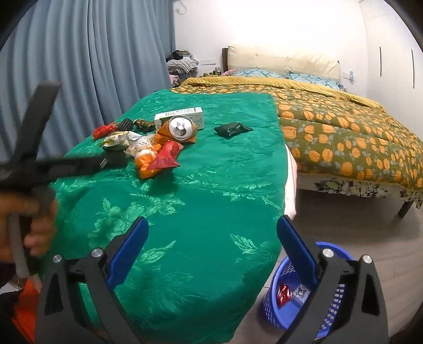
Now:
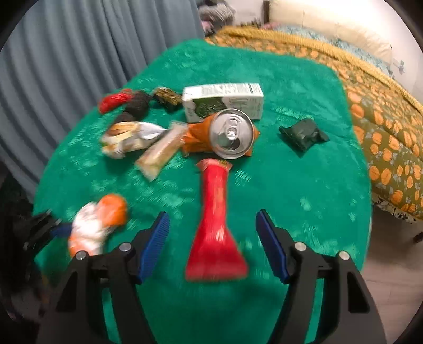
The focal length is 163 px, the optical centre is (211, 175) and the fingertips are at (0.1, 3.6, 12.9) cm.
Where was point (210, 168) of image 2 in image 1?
[168, 142]
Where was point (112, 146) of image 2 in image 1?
[112, 139]
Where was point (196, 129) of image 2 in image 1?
[161, 131]
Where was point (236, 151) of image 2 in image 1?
[185, 136]
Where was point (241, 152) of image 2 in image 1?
[187, 137]
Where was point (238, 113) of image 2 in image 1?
[184, 117]
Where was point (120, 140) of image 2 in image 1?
[117, 135]
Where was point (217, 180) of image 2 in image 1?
[172, 145]
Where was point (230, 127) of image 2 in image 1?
[180, 123]
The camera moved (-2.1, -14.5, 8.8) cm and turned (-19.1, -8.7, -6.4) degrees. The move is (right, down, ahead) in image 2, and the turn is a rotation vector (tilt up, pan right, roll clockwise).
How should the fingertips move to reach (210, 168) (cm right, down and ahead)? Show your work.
In image 1: (168, 142)
Lens distortion: small
Without the rotation = (168, 142) rotated by (19.1, 8.7, 6.4) degrees = (197, 77)
Disparity in y = 77 - 168 = -91 px
Pixels from centre = 77 - 175 = -98 px
Depth = (focal length × move down - pixels from centre × move ahead) / disparity = (163 × (-14.5) - (-98) × 8.8) / (-91) = (-2363.5 - (-862.4)) / (-91) = -1501.1 / (-91) = 16.5 cm
Right of the camera = (x - centre x) × depth / focal length = (210 - 211) × 16.5 / 163 = -0.1 cm
Down from the camera = (y - centre y) × depth / focal length = (168 - 175) × 16.5 / 163 = -0.7 cm
Offset = (right, down, depth) - fingertips = (-0.1, -0.7, 16.5) - (0.1, 3.6, 12.9) = (-0.2, -4.3, 3.6) cm
Is that point where the fingertips would close? no
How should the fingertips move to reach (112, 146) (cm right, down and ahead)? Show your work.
In image 1: (112, 139)
Lens distortion: too large to triangulate
Depth ≈ 17.2 cm
Right of the camera ≈ -12.1 cm
Down from the camera ≈ -3.6 cm
Offset = (right, down, depth) - fingertips = (-12.1, -3.6, 17.2) - (0.1, 3.6, 12.9) = (-12.2, -7.2, 4.3) cm
Is that point where the fingertips would close? no
